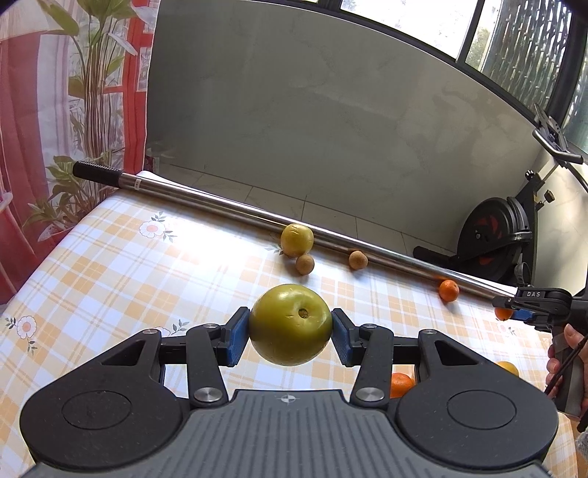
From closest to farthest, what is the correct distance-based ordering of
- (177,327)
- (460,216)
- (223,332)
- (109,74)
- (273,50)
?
(223,332) < (177,327) < (109,74) < (273,50) < (460,216)

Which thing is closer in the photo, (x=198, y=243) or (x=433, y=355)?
(x=433, y=355)

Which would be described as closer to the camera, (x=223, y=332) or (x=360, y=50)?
(x=223, y=332)

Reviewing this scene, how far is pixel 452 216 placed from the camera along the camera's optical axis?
4.510ft

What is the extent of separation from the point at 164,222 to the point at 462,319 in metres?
0.497

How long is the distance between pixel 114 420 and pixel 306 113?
1.334 m

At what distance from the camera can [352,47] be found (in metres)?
0.956

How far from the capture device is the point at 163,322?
0.261 metres

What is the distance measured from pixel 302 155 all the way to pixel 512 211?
3.484 ft

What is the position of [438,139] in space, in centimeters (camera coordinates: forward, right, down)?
(114.2, 74.2, -54.2)

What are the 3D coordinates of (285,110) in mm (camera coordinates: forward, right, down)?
(1194, -17, -653)

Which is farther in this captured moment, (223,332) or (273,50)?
(273,50)

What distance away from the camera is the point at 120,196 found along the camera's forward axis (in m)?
0.391

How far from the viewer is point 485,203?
3.741 ft

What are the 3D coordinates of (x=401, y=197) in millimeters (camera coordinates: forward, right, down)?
(1376, 605, -275)

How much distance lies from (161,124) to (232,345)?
60.48 inches

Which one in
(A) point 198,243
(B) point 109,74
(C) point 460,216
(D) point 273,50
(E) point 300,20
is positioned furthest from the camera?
(C) point 460,216

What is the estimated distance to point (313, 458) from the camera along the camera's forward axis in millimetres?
41

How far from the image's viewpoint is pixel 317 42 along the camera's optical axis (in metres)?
0.966

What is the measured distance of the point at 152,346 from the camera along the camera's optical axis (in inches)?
3.21

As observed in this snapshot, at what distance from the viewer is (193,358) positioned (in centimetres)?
7.8

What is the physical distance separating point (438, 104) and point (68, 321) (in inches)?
57.88

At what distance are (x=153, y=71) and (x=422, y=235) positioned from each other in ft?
5.795
